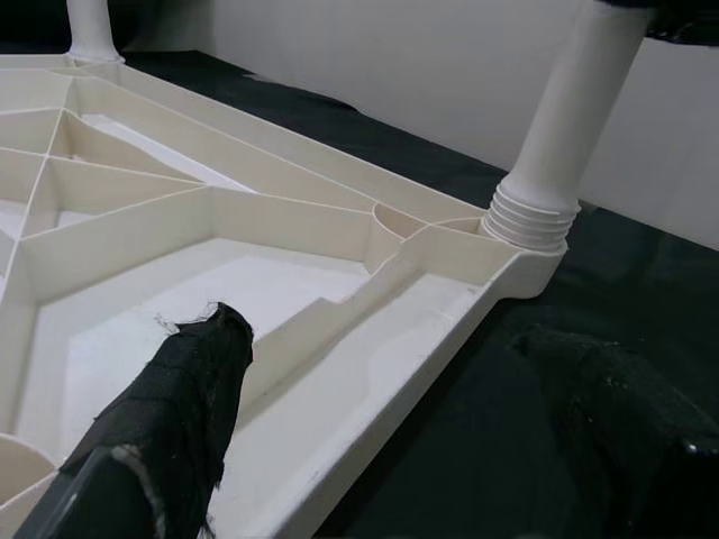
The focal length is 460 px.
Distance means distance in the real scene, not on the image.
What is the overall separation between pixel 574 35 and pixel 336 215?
0.574ft

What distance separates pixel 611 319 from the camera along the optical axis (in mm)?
305

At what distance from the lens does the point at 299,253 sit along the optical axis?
30.6cm

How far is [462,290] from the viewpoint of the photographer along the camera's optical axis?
0.300 metres

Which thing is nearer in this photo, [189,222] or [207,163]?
[189,222]

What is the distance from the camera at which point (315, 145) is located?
377 millimetres

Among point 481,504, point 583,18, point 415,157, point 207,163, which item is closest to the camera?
point 481,504

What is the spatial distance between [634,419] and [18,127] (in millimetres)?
413

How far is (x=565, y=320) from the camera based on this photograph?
29.2 cm

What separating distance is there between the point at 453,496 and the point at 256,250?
0.193 m

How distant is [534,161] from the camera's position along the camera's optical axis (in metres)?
0.290

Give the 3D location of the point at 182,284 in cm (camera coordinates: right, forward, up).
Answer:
(-10.4, 26.2, -0.6)

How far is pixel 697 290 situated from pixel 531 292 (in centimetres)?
17.7

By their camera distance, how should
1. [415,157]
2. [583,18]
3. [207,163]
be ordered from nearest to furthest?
[583,18] → [207,163] → [415,157]

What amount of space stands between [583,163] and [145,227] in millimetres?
272

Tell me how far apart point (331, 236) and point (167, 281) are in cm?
10.4

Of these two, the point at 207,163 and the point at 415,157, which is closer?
the point at 207,163

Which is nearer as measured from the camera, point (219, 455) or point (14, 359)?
point (219, 455)

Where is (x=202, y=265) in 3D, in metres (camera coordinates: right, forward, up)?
(-0.098, 0.280, 0.005)

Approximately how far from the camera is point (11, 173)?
291mm

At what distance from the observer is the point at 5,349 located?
0.603 ft

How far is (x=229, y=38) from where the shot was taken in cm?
81.7

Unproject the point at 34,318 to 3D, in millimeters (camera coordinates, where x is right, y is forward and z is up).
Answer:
(-159, 220, -21)
